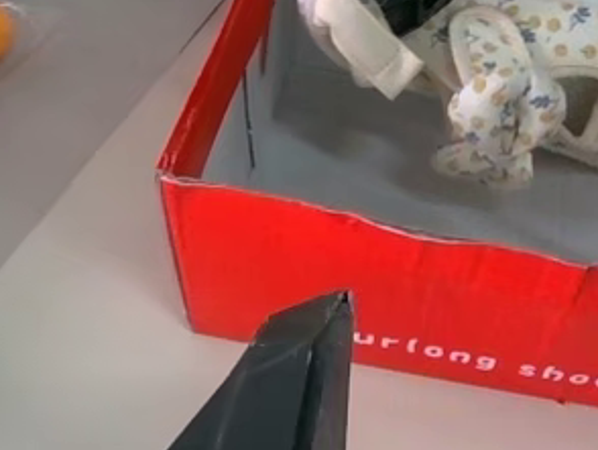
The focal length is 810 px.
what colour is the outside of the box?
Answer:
the outside of the box is bright red.
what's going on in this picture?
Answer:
a dark gripper is in front of an open cardboard box on a pale surface, with some patterned fabric items inside the box.
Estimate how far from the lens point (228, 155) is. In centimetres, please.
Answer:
28.2 cm
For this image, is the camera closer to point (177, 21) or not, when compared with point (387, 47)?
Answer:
no
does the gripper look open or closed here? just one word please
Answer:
closed
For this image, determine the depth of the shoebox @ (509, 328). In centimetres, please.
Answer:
23.2 cm
